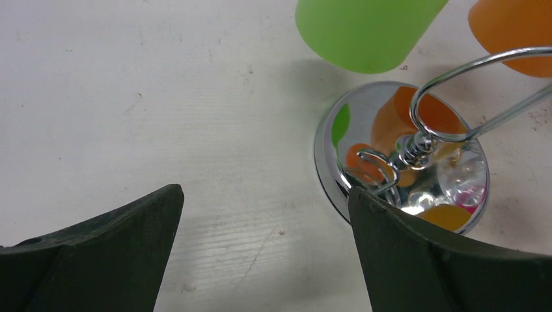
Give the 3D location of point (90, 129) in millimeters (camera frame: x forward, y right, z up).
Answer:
(212, -140, 23)

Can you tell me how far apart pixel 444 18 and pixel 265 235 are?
1.113 ft

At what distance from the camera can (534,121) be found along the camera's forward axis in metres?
0.29

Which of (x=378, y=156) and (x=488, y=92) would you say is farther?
(x=488, y=92)

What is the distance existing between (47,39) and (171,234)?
226 mm

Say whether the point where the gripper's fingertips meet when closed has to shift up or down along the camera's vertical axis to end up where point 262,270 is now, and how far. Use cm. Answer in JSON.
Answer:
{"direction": "down", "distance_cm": 5.9}

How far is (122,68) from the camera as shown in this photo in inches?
9.37

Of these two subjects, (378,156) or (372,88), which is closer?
(378,156)

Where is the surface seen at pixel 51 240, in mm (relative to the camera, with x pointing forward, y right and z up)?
(76, -61, -22)

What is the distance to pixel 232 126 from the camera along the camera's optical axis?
23.3 cm

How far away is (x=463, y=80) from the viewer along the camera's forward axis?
0.984ft

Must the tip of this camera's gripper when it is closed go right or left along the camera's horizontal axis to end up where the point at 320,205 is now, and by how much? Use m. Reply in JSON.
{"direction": "right", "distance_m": 0.041}

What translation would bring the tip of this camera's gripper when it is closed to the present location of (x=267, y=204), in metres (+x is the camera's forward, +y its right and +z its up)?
(0.062, 0.000, -0.017)

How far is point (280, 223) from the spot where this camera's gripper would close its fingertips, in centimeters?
6.5

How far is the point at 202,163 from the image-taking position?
8.51 inches

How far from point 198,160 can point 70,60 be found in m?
0.14

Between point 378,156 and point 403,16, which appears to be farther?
point 378,156

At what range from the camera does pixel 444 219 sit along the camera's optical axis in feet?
0.71

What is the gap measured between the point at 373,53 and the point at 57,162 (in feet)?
0.74

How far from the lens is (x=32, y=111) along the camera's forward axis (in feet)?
0.69

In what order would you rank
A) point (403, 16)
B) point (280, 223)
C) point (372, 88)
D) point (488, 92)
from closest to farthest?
point (403, 16) → point (280, 223) → point (372, 88) → point (488, 92)

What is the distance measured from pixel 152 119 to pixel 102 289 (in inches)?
6.52

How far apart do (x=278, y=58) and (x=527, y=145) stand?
0.856 feet

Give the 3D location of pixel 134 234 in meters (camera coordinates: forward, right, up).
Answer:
(0.099, -0.050, -0.027)

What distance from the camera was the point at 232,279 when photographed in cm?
18.7

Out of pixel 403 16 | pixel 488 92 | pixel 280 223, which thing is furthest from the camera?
pixel 488 92

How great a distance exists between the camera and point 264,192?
0.21m
